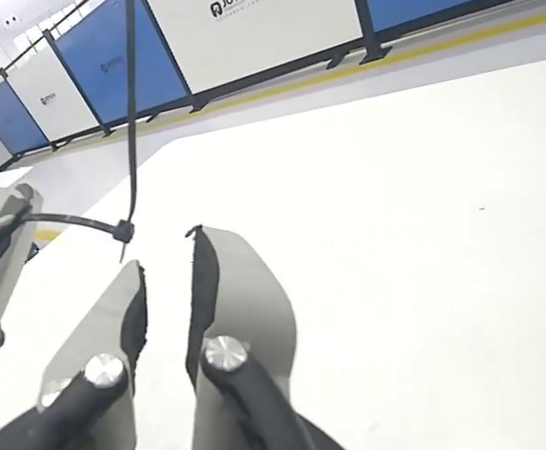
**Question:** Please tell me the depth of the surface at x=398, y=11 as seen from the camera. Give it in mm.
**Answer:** 2374 mm

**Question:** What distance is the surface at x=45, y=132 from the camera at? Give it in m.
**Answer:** 4.016 m

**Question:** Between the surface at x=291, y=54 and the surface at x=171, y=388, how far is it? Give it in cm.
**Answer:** 274.5 cm

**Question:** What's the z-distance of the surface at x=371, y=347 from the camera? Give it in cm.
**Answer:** 25.7 cm

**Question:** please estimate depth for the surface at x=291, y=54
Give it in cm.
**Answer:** 274.9 cm

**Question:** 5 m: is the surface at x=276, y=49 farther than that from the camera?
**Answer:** no

